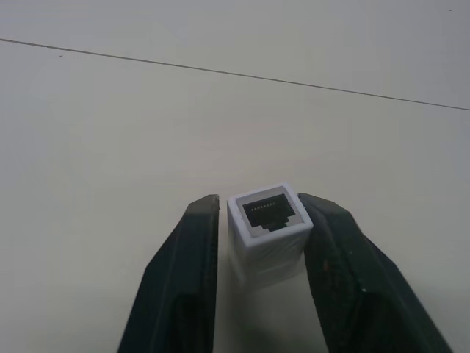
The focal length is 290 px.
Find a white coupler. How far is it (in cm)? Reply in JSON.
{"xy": [267, 235], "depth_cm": 8.1}
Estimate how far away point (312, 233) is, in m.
0.083
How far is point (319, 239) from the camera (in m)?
0.077
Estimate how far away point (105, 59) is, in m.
0.192
